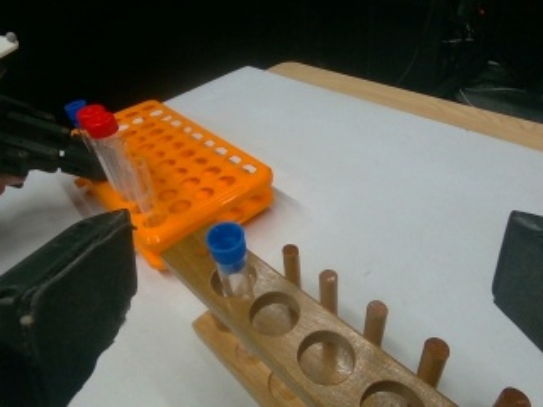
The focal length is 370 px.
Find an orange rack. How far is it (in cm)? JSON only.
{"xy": [209, 180], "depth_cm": 31.8}
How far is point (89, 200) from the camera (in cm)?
39.6
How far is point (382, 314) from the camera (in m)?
0.172
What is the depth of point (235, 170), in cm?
32.5
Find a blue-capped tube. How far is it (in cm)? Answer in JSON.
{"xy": [224, 234], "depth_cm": 16.0}
